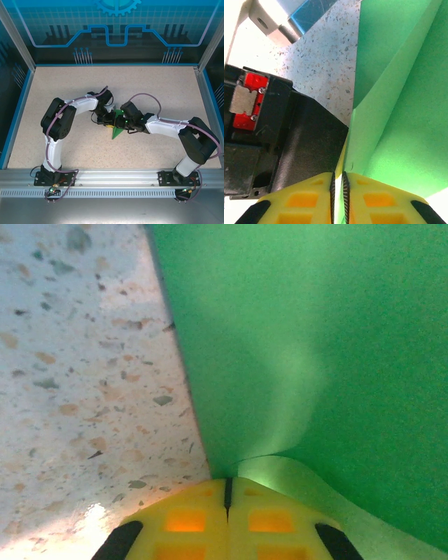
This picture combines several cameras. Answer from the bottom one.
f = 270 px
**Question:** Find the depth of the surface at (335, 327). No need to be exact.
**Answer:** 7 centimetres

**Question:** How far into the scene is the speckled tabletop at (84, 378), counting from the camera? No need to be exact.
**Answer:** 5 centimetres

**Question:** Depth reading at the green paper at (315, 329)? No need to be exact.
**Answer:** 7 centimetres

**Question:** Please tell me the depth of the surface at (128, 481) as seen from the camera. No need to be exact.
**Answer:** 7 centimetres

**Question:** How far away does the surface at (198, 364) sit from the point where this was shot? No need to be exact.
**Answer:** 6 centimetres

